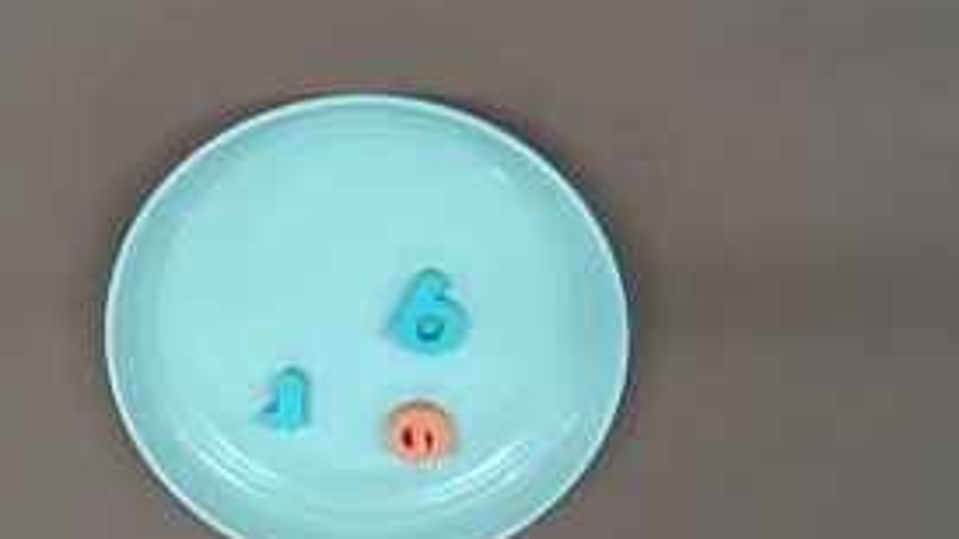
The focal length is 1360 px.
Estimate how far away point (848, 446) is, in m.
0.546
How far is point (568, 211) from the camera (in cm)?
49.7
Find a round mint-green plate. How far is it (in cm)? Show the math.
Location: (278, 316)
Opposite edges: (106, 334), (628, 334)
Span in the image = 628 − 106 = 522 px
Real span ≈ 19.7 cm
Distance from the camera = focal length × real span / span in the image = 1360 × 19.7 / 522 = 51.3 cm
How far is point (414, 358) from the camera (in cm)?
53.5
